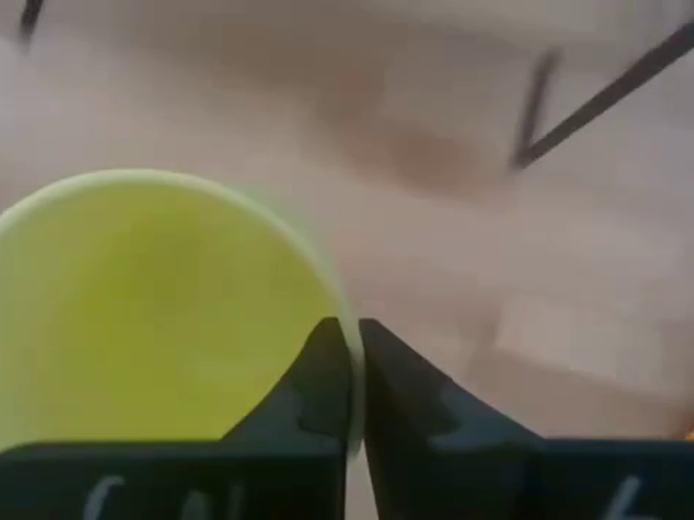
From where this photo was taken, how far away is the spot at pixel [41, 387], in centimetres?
10.8 centimetres
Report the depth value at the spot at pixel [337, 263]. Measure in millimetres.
335 millimetres
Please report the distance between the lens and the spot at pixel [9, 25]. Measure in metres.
0.350 metres
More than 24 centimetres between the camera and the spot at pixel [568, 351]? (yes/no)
Yes
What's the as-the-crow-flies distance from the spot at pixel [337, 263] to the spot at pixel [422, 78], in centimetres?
15.1 centimetres
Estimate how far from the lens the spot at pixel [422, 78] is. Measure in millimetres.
348 millimetres
